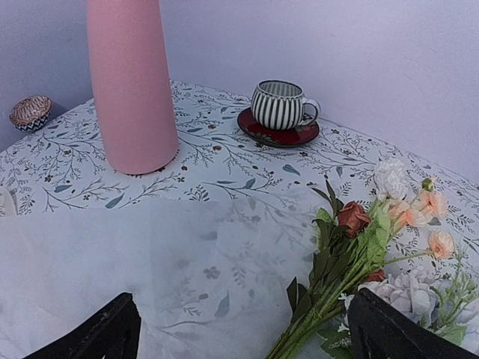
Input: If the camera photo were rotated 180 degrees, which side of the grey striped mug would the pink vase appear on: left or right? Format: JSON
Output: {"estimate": "right"}
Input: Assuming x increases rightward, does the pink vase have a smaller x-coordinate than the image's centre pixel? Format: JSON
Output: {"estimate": "yes"}
